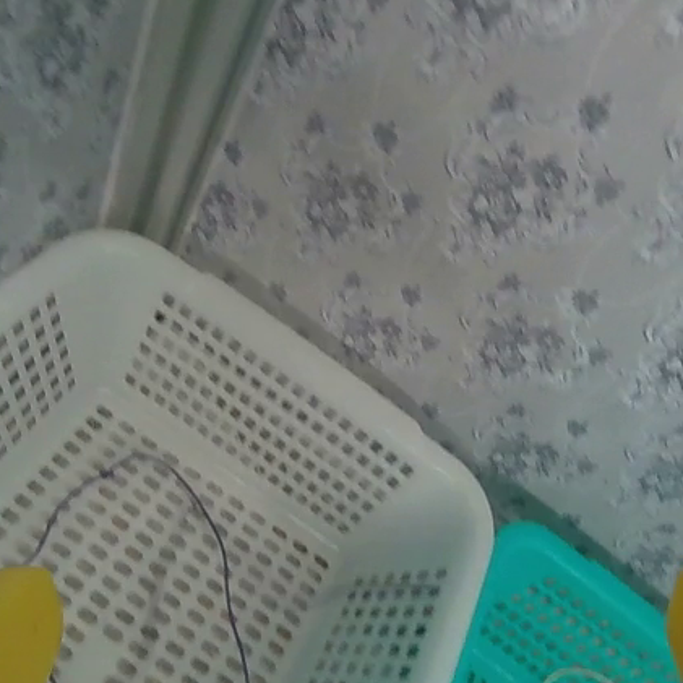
Were the wallpaper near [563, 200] exchanged with an item placed at the very middle of the picture, in which direction, left or right, would the wallpaper be carried?
Answer: Left
Suppose a check flags an error unless the wallpaper sits left of the gripper from the camera's view. Would the check pass?
Answer: No
If the camera were level and pointing due south, would the teal basket near [552, 610] be toward the west or east?
Answer: West
